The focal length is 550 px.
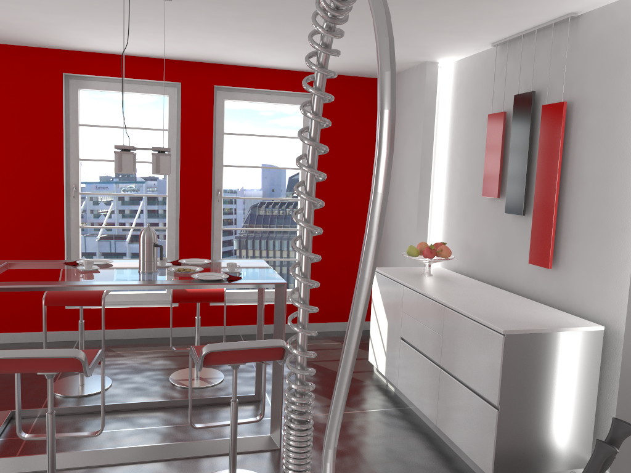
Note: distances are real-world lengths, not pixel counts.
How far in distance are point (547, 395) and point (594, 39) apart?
1981mm

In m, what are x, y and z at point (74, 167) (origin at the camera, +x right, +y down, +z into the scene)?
(-2.20, -0.63, 4.97)

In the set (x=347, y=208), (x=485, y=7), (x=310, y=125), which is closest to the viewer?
(x=310, y=125)

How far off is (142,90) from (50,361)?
338 centimetres

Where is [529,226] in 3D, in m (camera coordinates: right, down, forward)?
(1.41, -0.07, 3.61)

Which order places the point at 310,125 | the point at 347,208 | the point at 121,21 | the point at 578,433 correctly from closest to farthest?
the point at 310,125
the point at 578,433
the point at 121,21
the point at 347,208

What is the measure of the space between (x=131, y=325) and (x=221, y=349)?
10.2 ft

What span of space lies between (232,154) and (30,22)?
2028 millimetres

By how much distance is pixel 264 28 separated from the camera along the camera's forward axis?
3.76m

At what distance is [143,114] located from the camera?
5084 millimetres

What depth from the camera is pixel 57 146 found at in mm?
4819

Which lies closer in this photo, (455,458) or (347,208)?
(455,458)

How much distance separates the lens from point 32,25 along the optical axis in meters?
3.96

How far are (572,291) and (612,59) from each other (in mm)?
1308

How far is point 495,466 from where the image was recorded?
281 centimetres

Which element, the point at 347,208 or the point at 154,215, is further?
the point at 347,208

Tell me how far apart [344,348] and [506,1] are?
3081 millimetres

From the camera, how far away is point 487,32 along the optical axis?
11.9ft

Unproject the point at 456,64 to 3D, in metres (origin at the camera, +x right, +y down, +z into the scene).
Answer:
(1.17, -1.43, 4.55)

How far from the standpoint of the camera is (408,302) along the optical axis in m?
3.80

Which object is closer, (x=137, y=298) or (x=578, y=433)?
(x=578, y=433)

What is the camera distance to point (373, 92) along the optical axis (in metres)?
5.50

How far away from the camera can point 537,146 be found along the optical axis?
354cm
